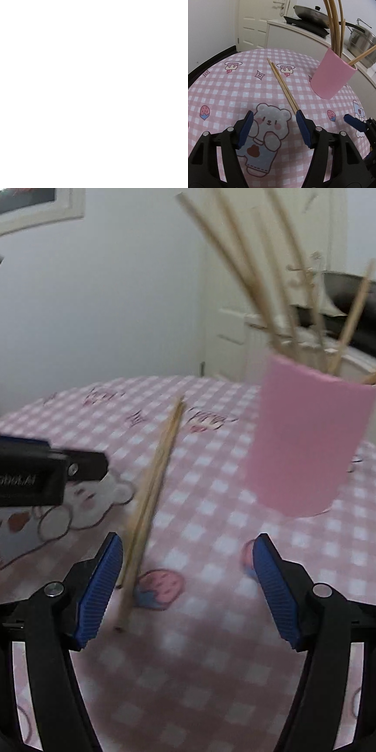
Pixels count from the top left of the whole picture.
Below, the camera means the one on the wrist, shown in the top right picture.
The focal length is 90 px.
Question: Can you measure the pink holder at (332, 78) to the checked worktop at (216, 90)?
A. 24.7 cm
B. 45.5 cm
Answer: A. 24.7 cm

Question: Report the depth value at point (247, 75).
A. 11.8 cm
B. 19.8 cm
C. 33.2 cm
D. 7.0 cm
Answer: B. 19.8 cm

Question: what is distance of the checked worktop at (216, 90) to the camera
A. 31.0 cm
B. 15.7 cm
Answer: B. 15.7 cm

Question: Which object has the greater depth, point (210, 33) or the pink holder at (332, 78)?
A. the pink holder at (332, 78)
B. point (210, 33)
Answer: B. point (210, 33)

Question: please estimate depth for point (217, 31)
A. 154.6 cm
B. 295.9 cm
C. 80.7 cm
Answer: C. 80.7 cm

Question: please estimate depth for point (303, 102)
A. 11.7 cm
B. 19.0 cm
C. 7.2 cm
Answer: B. 19.0 cm

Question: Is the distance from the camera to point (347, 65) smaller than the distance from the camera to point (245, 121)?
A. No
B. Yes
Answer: A. No

